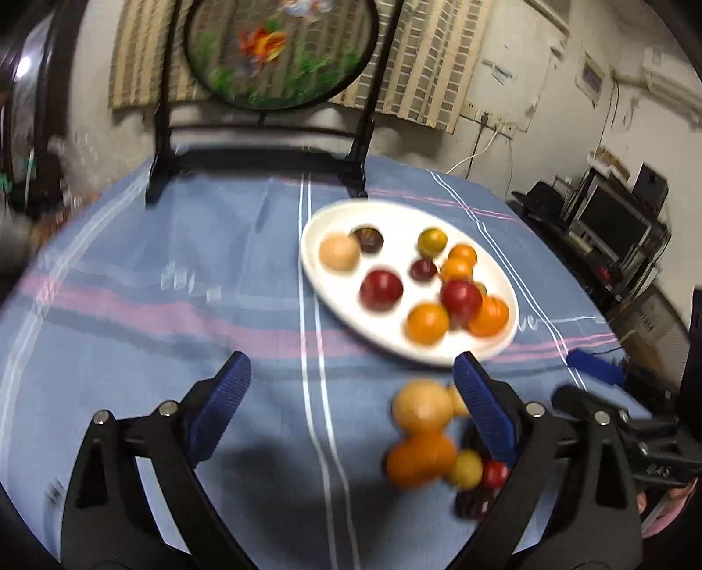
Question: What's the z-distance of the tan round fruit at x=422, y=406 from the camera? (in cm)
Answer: 16.4 cm.

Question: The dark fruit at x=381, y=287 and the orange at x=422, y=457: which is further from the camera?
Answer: The dark fruit is farther.

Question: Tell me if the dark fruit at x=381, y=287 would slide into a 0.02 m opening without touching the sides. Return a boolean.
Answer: false

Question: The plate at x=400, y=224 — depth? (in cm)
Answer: About 36.8 cm from the camera.

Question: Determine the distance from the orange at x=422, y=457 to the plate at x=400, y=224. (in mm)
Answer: My estimate is 302 mm.

